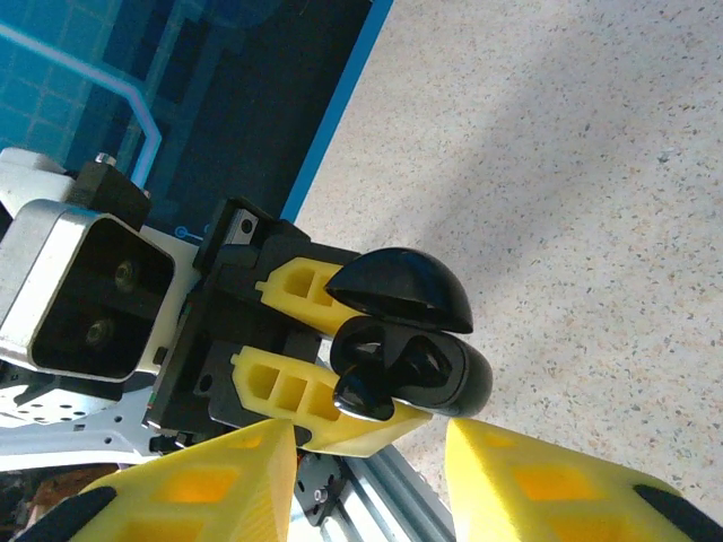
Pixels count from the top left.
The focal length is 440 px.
Query: Could you figure out which of the spot at pixel column 159, row 108 and the spot at pixel column 262, row 455 is farther away?
[1] the spot at pixel column 262, row 455
[2] the spot at pixel column 159, row 108
Result: [2] the spot at pixel column 159, row 108
Query: Quick one: depth of the spot at pixel column 700, row 420?
[1] 16.8 in
[2] 4.6 in
[3] 2.4 in
[4] 8.8 in
Result: [4] 8.8 in
Query: Depth to the spot at pixel column 418, row 360, please.
[1] 18.4 in
[2] 11.7 in
[3] 7.4 in
[4] 4.7 in
Result: [4] 4.7 in
Query: Find which of the spot at pixel column 231, row 70 and the spot at pixel column 386, row 489 lies farther from the camera.
[1] the spot at pixel column 231, row 70
[2] the spot at pixel column 386, row 489
Result: [1] the spot at pixel column 231, row 70
Query: From the camera, how far is the spot at pixel column 191, row 359?
[1] 20.9 in
[2] 6.3 in
[3] 11.5 in
[4] 38.1 in
Result: [2] 6.3 in
Query: Q: distance between the spot at pixel column 191, row 359 and the spot at pixel column 231, row 70?
[1] 12.5 in
[2] 80.0 in
[3] 43.1 in
[4] 23.2 in
Result: [4] 23.2 in
Query: I need the actual distance from the spot at pixel column 386, row 489 to the spot at pixel column 418, row 360, not the on-screen one.
[1] 12.0 in
[2] 8.5 in
Result: [1] 12.0 in
